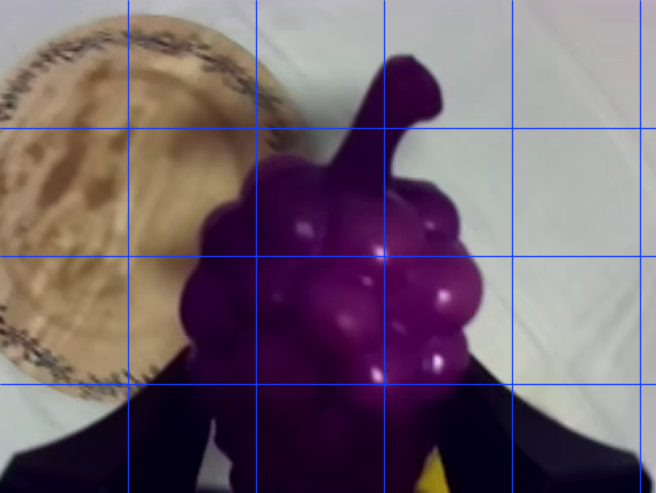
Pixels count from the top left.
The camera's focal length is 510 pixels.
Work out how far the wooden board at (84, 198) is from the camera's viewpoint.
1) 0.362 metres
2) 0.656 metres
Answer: 1)
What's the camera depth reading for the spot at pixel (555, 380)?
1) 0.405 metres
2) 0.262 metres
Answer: 1)
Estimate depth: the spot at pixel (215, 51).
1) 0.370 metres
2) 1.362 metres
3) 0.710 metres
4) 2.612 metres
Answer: 1)
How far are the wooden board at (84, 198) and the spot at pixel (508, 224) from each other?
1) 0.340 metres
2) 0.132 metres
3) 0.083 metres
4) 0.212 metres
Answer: 1)
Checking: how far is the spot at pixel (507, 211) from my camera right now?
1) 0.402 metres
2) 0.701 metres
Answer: 1)
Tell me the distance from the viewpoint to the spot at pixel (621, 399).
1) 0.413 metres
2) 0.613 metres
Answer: 1)
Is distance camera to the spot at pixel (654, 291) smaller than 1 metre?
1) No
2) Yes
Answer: 2)
